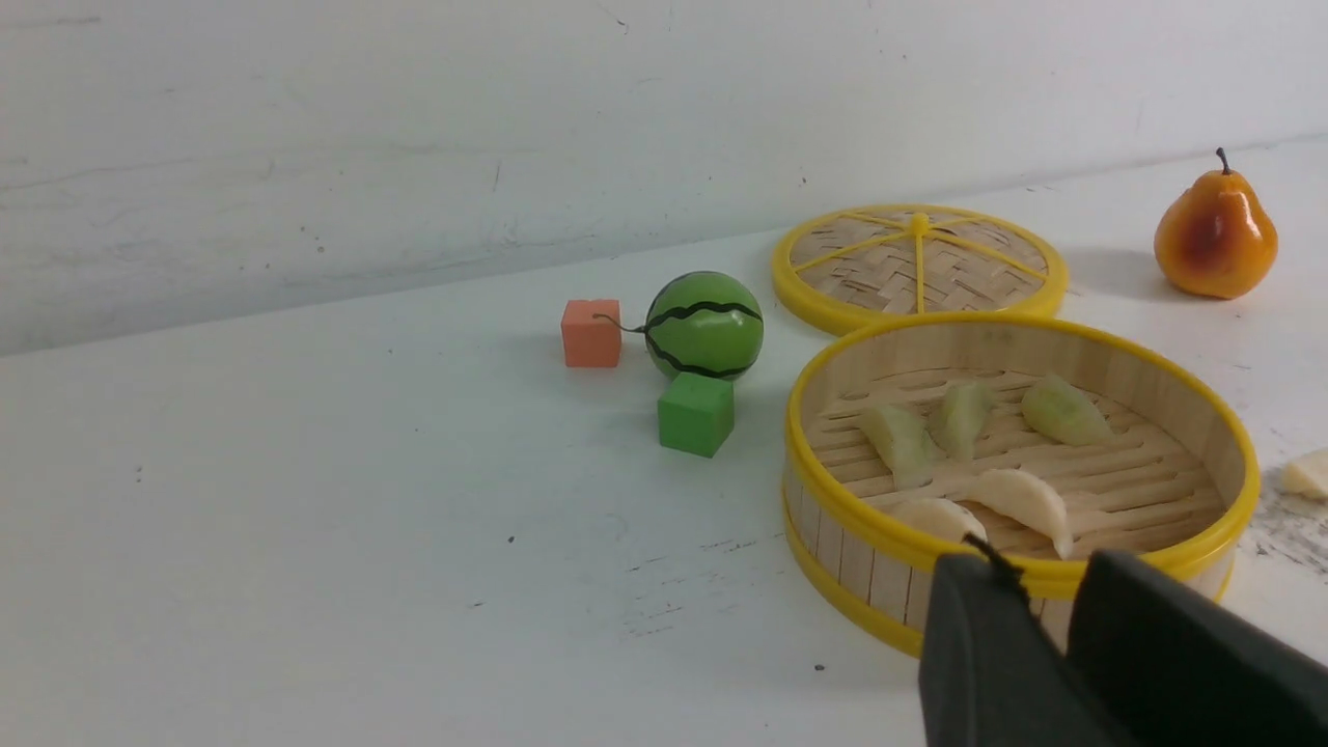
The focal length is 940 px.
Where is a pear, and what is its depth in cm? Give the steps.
Pixel: (1217, 231)
Opposite edges: (1176, 200), (1266, 273)
Size in pixels = sqrt((1266 - 1176)**2 + (273 - 200)**2) = 116 px
Physical size ~ 7.9 cm
Distance from the camera = focal length * physical size / size in pixels = 940 * 7.9 / 116 = 64.0 cm
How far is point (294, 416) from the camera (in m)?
0.61
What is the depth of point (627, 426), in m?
0.58
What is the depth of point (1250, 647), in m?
0.09
